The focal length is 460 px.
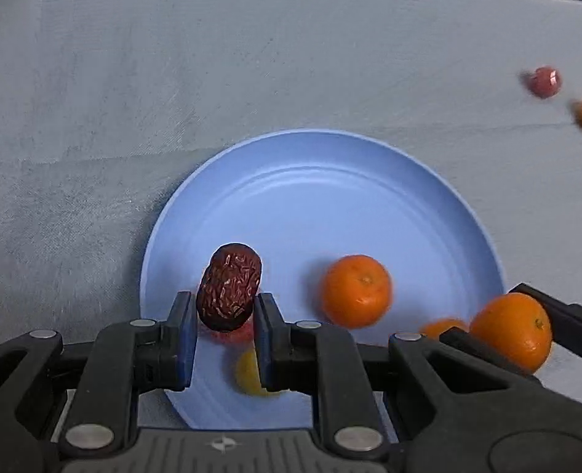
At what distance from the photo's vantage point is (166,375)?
9.8cm

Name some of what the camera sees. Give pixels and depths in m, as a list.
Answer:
- dark red date (229,287): 0.152 m
- blue plate (338,176): 0.269 m

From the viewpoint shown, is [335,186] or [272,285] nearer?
[272,285]

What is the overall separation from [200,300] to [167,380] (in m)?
0.053

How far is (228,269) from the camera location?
0.156 m

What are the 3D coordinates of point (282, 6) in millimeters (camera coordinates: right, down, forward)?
(-3, -194, 354)

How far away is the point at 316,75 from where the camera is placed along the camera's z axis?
1.058 feet

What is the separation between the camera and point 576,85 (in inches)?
15.47

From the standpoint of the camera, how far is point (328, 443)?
0.207ft

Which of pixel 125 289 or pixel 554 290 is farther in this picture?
pixel 554 290

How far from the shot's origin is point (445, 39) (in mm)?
376

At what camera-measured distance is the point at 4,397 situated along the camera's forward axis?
6.3 cm

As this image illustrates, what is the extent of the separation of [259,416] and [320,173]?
0.459ft

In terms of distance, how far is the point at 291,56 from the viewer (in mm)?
328

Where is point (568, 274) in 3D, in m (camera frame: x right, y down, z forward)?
(0.200, 0.032, 0.285)

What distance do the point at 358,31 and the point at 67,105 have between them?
24.2 centimetres

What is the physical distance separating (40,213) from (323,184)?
163mm

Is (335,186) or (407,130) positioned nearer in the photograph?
(335,186)
